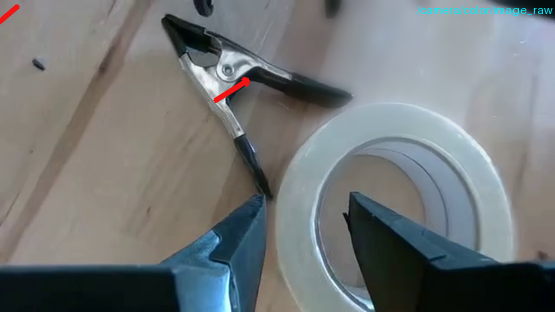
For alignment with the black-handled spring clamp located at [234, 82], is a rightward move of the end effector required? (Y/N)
N
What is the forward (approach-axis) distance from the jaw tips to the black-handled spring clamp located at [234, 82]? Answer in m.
0.049 metres
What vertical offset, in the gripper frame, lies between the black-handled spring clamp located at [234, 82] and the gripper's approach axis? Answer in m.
0.041 metres up
